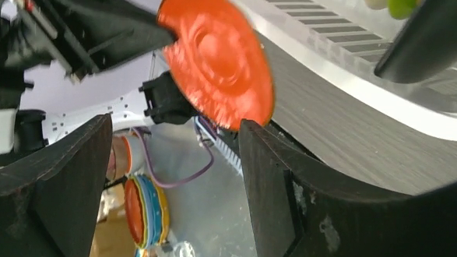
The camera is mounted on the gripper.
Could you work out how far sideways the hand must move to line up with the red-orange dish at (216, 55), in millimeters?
right 29 millimeters
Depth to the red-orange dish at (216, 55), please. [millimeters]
around 250 millimeters
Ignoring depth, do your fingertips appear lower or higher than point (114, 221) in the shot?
higher
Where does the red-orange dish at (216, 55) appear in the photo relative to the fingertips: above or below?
above
